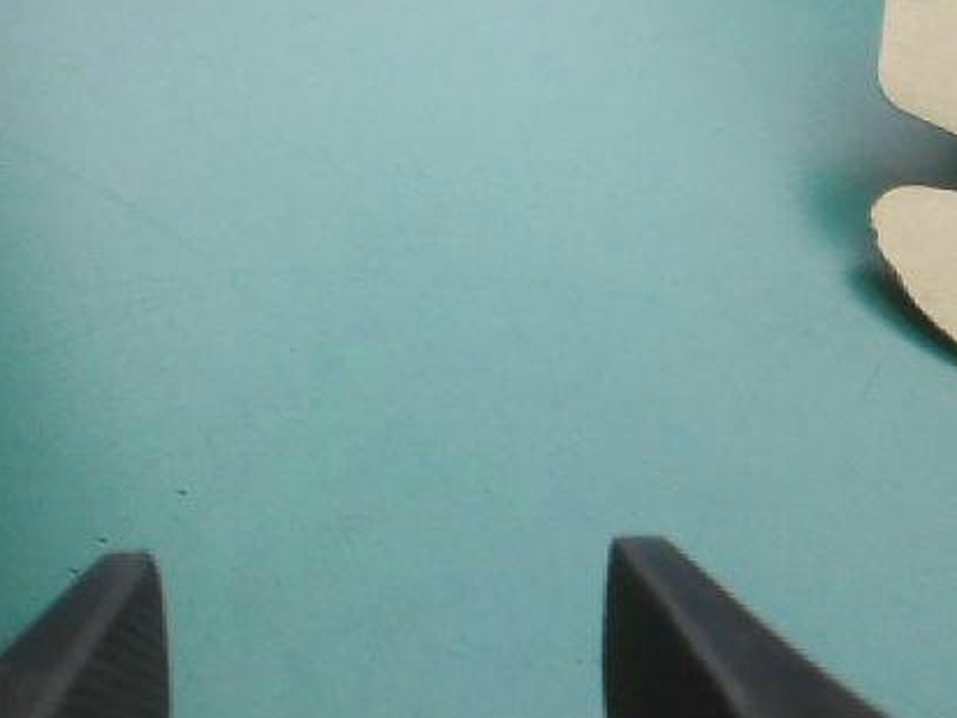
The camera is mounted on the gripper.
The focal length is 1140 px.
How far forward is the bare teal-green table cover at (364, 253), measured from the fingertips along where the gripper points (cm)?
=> Estimated 33.5 cm.
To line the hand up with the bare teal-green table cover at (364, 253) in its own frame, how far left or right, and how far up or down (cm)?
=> Move the gripper 0.2 cm left and 6.3 cm down.
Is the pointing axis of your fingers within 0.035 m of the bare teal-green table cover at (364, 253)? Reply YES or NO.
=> NO
